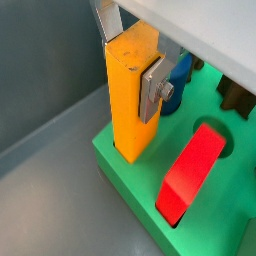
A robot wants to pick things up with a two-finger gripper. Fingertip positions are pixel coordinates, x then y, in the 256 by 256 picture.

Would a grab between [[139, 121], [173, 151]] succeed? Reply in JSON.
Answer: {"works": false, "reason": "misses"}

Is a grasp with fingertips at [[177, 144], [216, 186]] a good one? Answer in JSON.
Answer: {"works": true}

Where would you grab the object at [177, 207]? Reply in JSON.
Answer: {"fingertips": [[168, 157], [209, 198]]}

